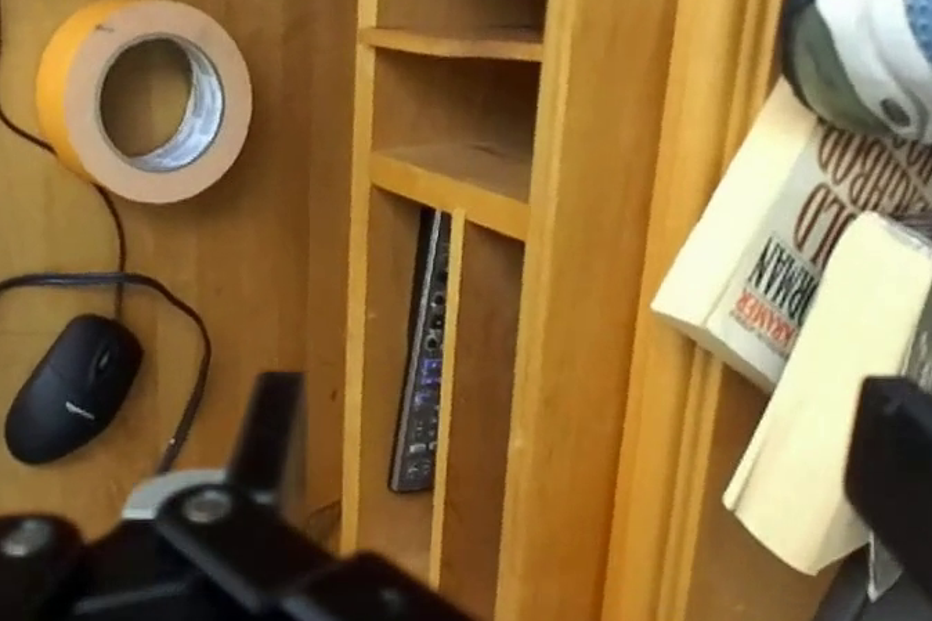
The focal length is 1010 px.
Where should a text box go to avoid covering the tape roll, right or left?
Right.
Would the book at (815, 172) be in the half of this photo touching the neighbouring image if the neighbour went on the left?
No.
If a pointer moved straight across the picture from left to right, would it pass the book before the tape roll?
No.
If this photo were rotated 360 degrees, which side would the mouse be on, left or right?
Left.
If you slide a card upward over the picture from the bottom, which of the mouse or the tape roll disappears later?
The tape roll.
